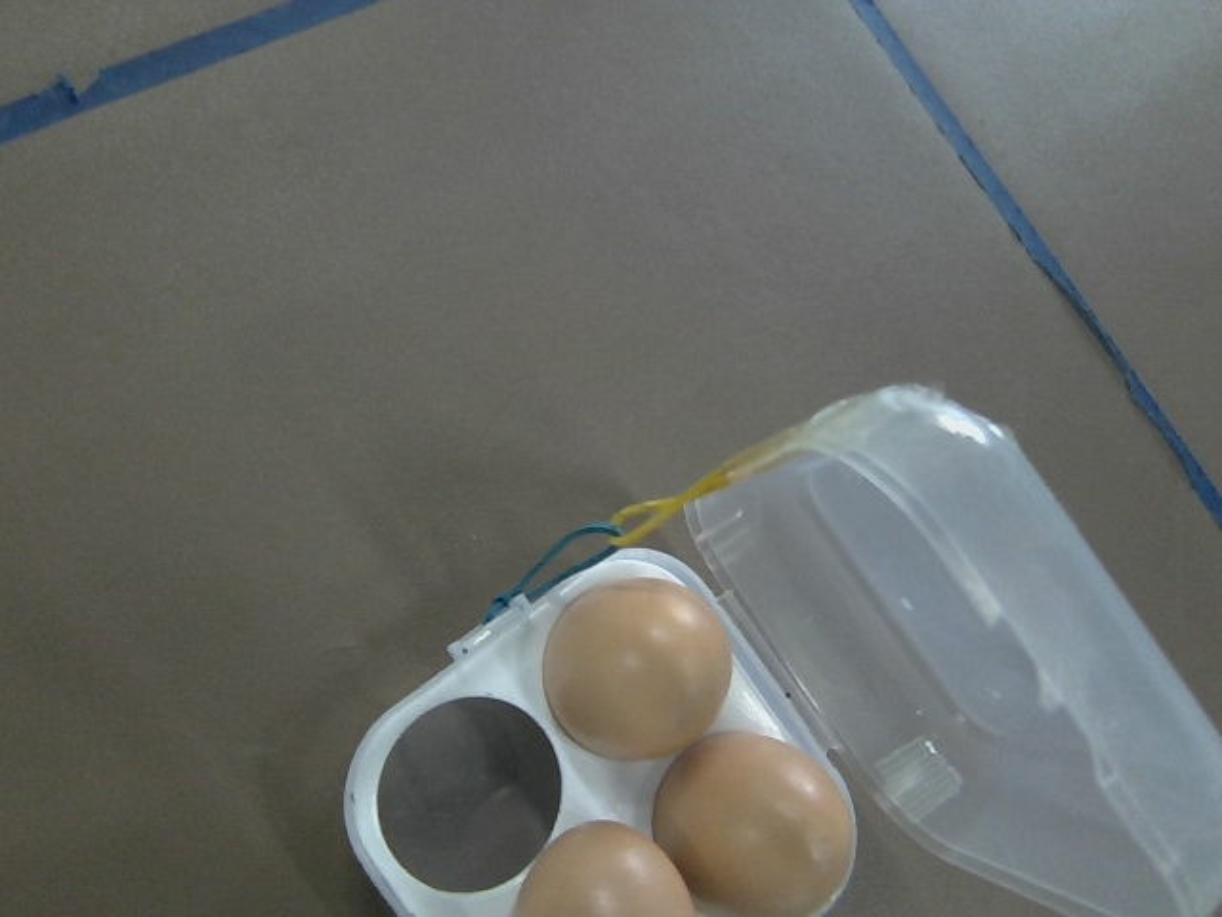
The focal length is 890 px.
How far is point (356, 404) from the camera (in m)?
0.244
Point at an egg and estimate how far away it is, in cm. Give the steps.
Position in the image: (753, 820)
Endpoints: (653, 824), (854, 824)
Size in the image = 854 - 653 = 201 px
Physical size ≈ 4.6 cm
Distance from the camera = focal length * physical size / size in the image = 890 * 4.6 / 201 = 20.4 cm
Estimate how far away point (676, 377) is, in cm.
27.6
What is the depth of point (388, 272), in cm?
25.6
